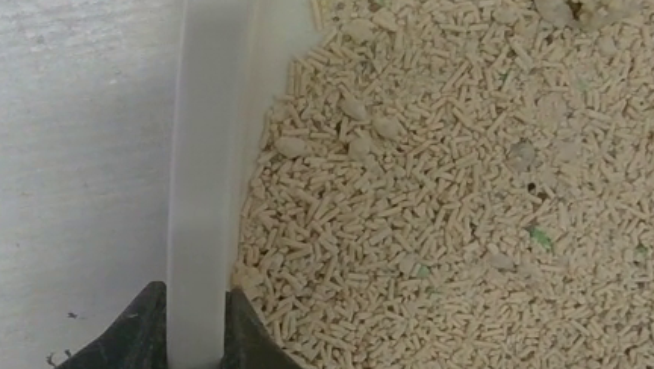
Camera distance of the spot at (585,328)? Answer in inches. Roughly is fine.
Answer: Looks like 8 inches.
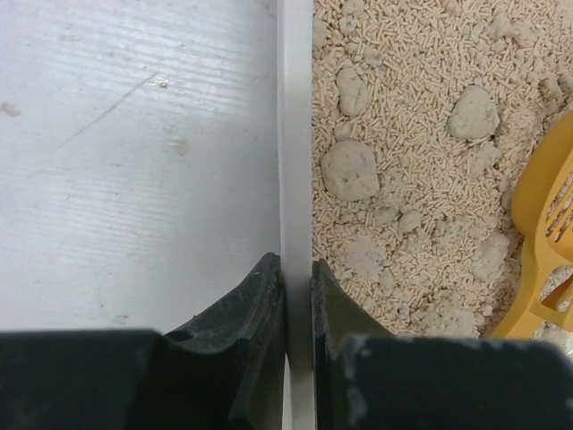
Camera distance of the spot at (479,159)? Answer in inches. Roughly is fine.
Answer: Looks like 8 inches.
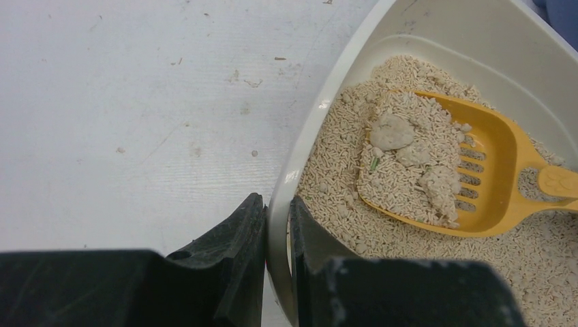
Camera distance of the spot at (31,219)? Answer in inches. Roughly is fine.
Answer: Looks like 11 inches.
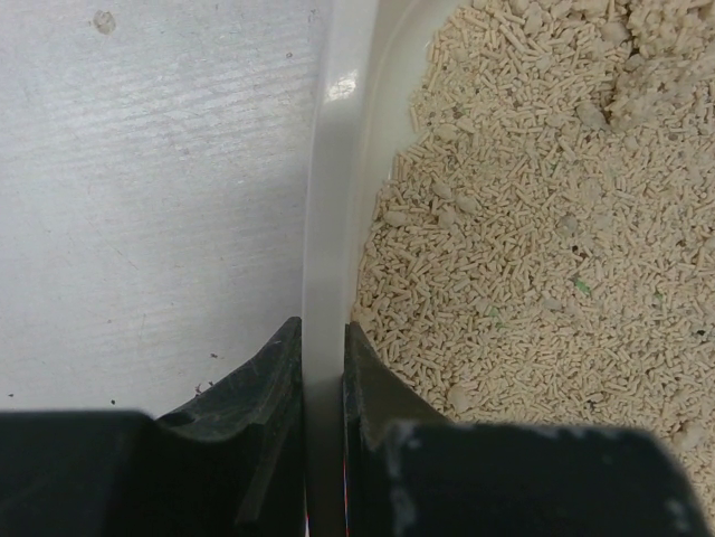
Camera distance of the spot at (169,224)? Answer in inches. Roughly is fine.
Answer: Looks like 6 inches.
